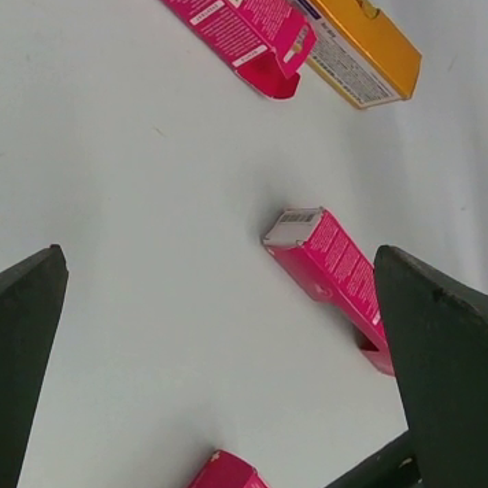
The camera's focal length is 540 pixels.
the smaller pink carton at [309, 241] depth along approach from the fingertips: 0.105 meters
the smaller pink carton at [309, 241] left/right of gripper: right
